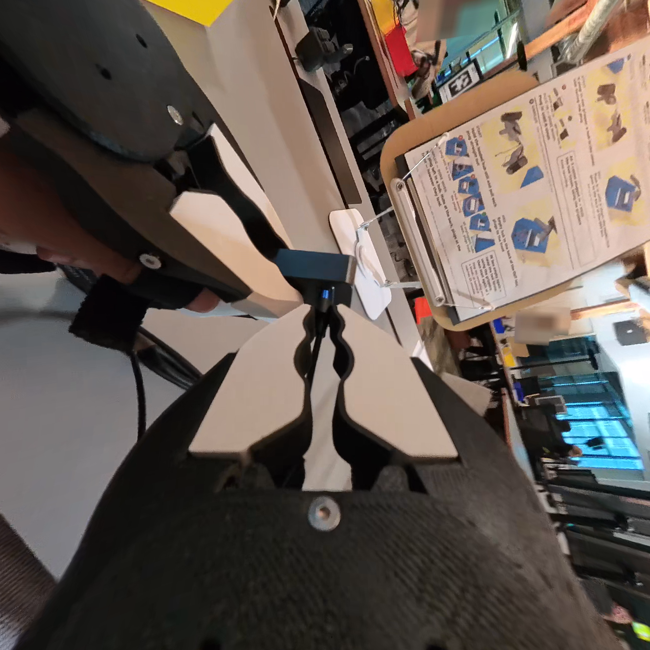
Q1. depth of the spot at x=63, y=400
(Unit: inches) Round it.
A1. 7 inches from the camera.

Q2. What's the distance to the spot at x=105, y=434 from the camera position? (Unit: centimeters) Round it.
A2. Approximately 18 centimeters.

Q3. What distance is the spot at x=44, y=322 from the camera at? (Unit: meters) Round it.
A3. The depth is 0.17 meters.

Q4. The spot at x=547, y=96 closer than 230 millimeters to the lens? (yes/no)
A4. no

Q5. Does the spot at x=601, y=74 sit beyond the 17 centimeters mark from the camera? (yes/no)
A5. yes

